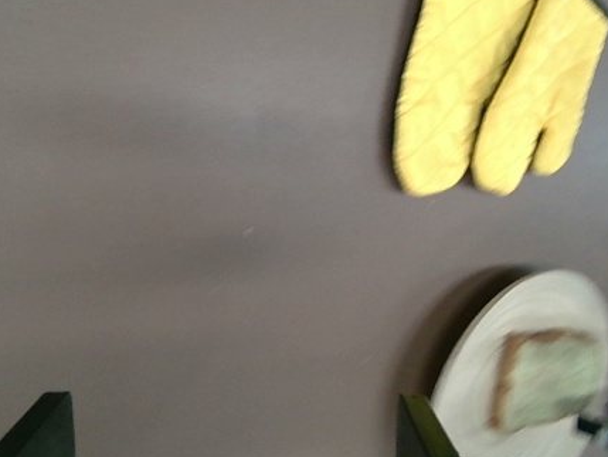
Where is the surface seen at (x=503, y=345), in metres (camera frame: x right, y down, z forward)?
(0.221, 0.130, 0.625)

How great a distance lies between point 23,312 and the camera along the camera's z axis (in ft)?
1.150

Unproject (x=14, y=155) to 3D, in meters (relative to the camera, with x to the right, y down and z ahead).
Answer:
(-0.179, -0.045, 0.328)

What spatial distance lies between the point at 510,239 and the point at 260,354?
31.6cm

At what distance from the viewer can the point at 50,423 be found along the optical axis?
0.440 feet

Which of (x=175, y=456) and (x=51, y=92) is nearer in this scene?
(x=51, y=92)

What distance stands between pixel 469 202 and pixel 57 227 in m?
0.391

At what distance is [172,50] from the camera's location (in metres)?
0.367

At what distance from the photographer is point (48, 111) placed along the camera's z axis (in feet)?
1.094

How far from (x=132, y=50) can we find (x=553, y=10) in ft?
1.300

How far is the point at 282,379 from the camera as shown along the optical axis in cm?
48.2

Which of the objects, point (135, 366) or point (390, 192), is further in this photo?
point (390, 192)

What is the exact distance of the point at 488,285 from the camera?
608 millimetres

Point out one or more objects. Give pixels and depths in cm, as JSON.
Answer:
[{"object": "plate", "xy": [475, 371], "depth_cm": 61.3}]

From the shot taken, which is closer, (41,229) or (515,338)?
(41,229)

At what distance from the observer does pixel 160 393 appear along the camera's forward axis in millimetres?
419

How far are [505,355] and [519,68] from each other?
0.308 m

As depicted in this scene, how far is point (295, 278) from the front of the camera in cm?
46.5
